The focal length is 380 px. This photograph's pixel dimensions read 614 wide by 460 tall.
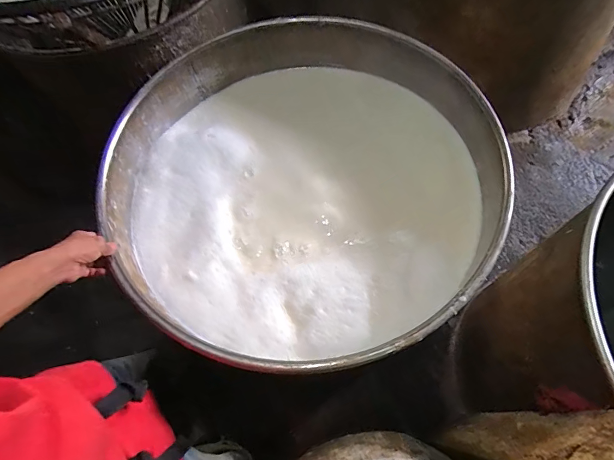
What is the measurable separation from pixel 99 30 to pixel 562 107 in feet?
5.986

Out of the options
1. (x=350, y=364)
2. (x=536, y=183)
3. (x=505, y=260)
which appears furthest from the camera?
(x=536, y=183)

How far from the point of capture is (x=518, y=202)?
1.545 metres

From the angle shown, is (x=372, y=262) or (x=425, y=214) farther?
(x=425, y=214)

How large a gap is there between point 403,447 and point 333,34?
35.40 inches

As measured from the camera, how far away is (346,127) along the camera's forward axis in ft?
2.857

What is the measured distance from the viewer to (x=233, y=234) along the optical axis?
0.784 m

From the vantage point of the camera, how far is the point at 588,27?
1.393 metres

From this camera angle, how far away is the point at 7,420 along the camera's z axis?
27.6 centimetres

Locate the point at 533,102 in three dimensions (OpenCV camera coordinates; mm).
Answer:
(998, -565, 1627)

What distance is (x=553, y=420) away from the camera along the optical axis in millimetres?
621

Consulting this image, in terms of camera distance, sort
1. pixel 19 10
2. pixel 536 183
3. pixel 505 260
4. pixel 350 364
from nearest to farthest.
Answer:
pixel 350 364, pixel 19 10, pixel 505 260, pixel 536 183

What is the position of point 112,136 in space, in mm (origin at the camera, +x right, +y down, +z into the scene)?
(-376, -182, 740)

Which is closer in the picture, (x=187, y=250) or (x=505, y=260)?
(x=187, y=250)

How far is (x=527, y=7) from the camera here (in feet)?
4.404

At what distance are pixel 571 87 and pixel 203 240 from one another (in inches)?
67.30

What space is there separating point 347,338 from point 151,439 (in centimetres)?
33.8

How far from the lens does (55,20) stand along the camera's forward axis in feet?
2.442

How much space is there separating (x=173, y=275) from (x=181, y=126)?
1.222 ft

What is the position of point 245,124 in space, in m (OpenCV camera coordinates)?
(-0.148, -0.256, 0.916)

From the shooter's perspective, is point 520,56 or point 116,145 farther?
point 520,56

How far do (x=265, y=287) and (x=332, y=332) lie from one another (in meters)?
0.158

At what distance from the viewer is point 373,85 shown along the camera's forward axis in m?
0.905
